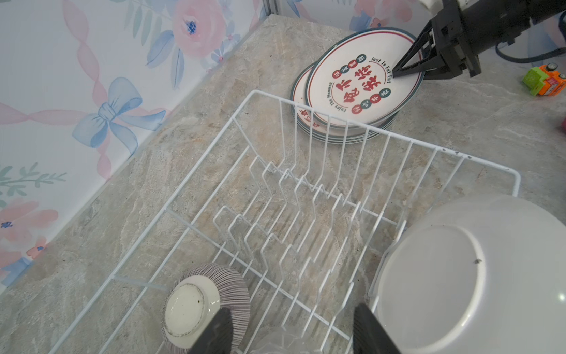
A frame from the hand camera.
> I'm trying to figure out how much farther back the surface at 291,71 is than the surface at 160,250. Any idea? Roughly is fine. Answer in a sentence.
The range offset of the surface at 291,71 beyond the surface at 160,250 is 15 cm.
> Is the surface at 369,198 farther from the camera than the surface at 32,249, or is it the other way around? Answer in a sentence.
Depth comparison of the surface at 369,198 and the surface at 32,249: the farther is the surface at 32,249.
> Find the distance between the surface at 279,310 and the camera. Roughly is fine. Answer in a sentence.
In this image, the depth of the surface at 279,310 is roughly 30 cm.
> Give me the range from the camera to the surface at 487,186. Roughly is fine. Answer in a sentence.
Seen from the camera, the surface at 487,186 lies at a depth of 33 cm.
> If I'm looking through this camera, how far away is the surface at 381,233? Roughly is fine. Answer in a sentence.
Seen from the camera, the surface at 381,233 lies at a depth of 33 cm.
